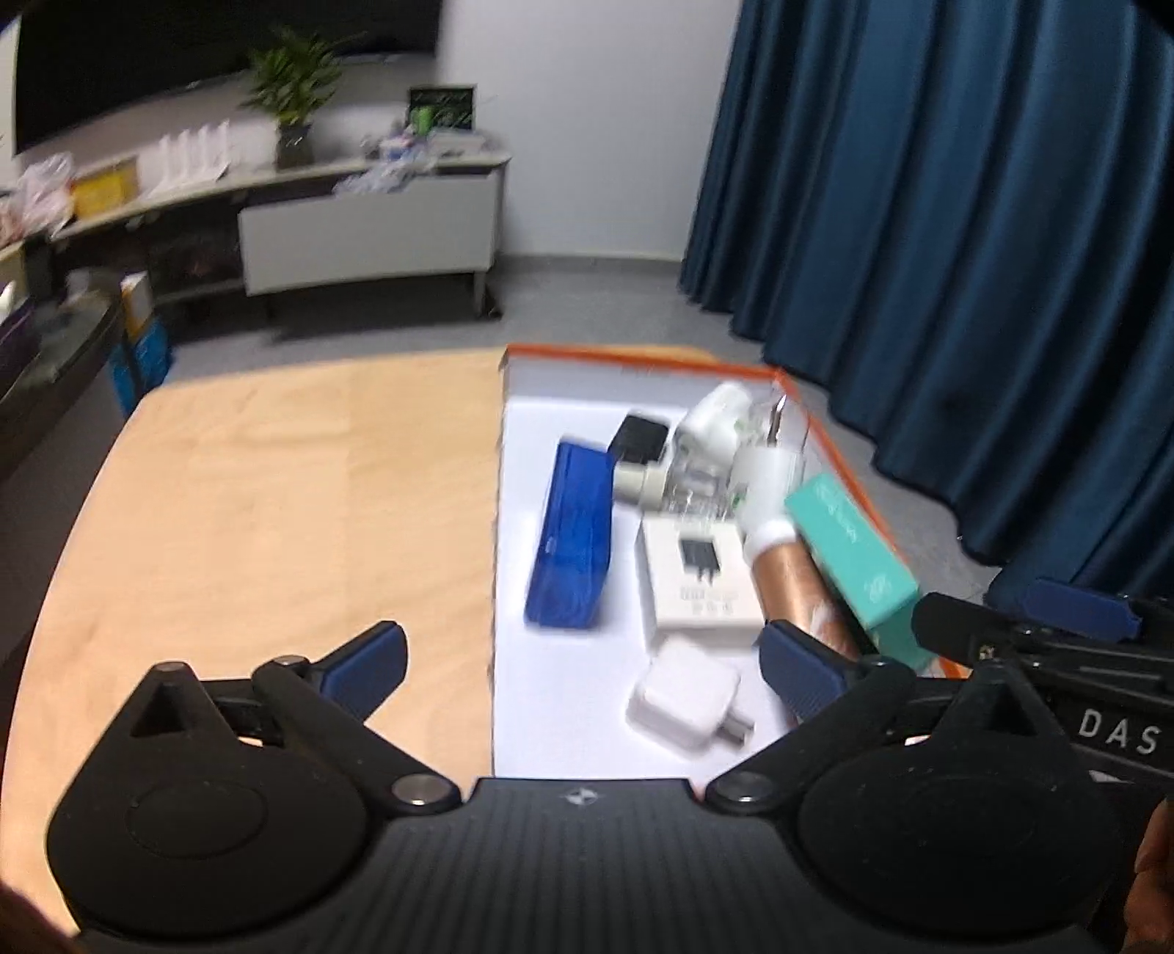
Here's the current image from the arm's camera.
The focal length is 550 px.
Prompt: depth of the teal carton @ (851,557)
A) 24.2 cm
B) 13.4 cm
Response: A

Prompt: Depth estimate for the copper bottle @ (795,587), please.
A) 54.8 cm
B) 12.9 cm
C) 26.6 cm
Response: C

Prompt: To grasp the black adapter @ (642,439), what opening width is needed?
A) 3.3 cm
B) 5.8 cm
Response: A

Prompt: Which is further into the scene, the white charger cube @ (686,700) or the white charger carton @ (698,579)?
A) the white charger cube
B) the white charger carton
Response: B

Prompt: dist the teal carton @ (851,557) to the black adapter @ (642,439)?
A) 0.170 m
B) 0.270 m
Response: A

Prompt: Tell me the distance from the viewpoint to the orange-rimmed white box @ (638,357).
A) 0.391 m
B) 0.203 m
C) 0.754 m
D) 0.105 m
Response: A

